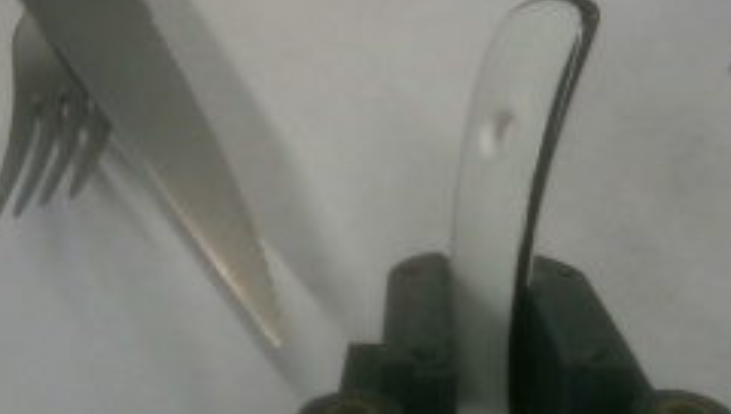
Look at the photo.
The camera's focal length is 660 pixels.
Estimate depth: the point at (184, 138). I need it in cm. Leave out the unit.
13.4
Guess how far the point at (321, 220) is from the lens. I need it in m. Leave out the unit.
0.143
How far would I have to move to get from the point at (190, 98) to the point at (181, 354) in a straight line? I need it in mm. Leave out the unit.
53
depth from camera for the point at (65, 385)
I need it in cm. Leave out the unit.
14.2
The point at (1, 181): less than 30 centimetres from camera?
Yes
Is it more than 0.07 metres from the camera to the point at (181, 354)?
Yes
